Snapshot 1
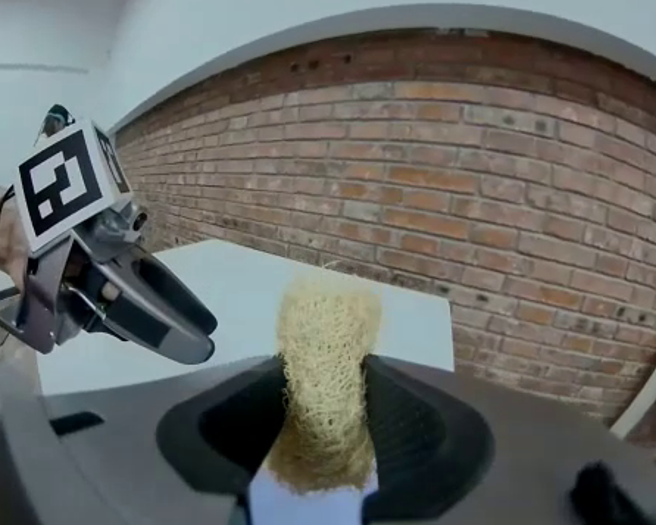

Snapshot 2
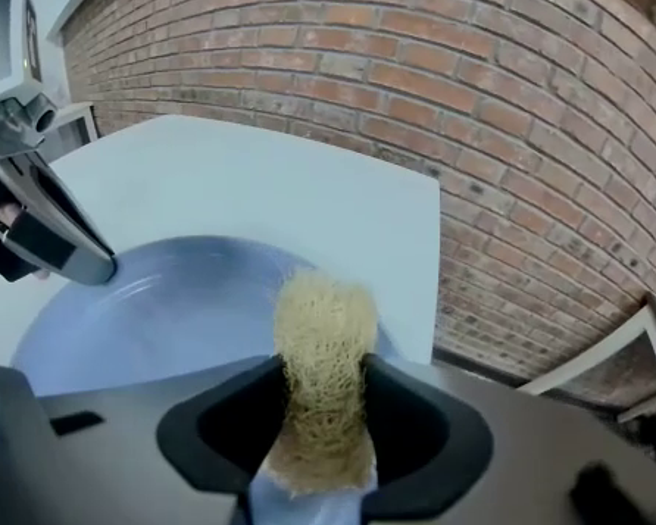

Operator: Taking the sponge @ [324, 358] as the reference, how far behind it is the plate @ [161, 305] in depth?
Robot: It's 0.052 m farther away.
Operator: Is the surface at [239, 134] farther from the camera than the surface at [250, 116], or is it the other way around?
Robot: the surface at [250, 116]
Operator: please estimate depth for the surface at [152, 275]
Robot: That's 0.144 m.
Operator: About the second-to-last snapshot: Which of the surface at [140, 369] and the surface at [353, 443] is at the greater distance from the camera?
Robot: The surface at [140, 369], by depth.
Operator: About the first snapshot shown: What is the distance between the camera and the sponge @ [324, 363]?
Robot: Estimated at 0.092 m.
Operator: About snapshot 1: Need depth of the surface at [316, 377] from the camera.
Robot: 0.089 m from the camera.
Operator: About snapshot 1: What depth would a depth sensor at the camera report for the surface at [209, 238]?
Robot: Approximately 1.006 m.
